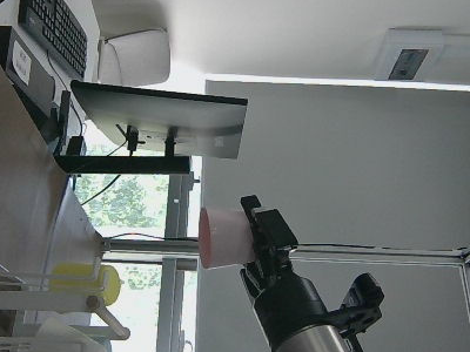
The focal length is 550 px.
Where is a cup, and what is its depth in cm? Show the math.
Position in the image: (225, 235)
Edge pixels: (221, 209), (228, 264)
Apparent size = √((228 - 221)² + (264 - 209)²) = 55 px
Physical size ≈ 6.4 cm
Depth = focal length × physical size / apparent size = 550 × 6.4 / 55 = 64.0 cm
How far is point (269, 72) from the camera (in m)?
2.830
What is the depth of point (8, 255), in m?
0.796
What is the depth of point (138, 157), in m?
1.199
